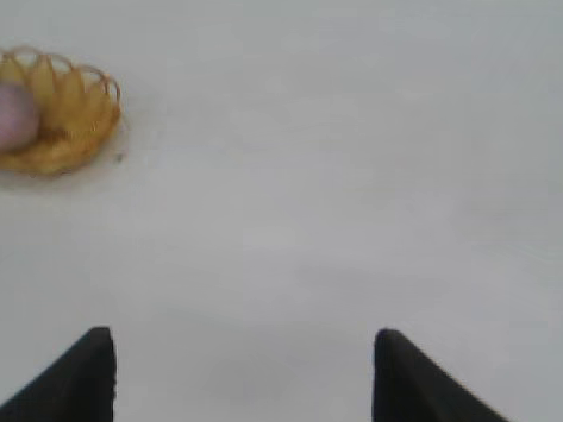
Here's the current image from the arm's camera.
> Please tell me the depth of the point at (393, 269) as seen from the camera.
It's about 40.1 centimetres away.
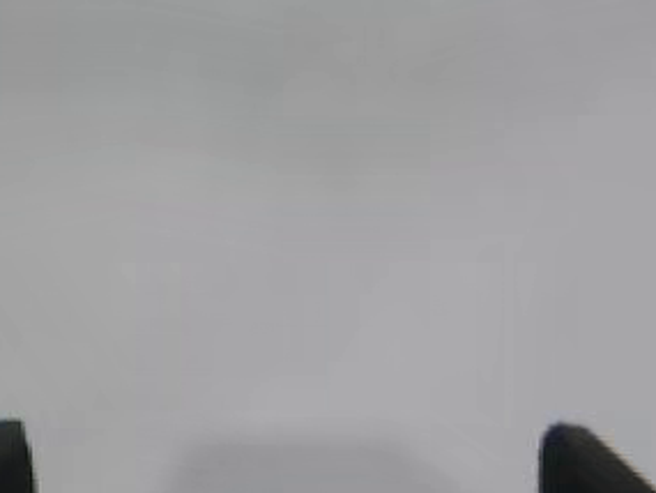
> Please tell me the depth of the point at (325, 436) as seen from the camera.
It's about 34.6 centimetres away.
